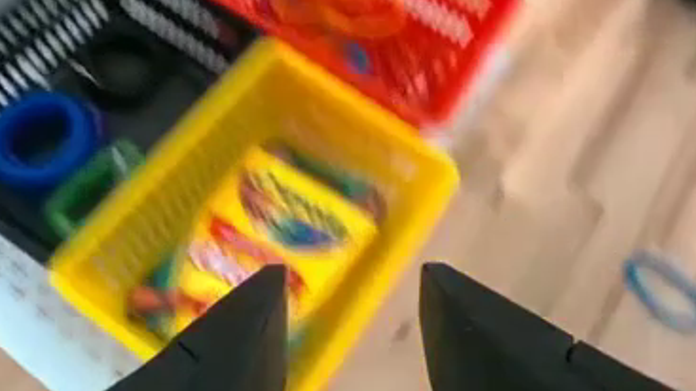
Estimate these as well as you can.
Current distance from fingertips to the crayon boxes near (258, 234)? Reply in plain English.
That's about 17.4 cm.

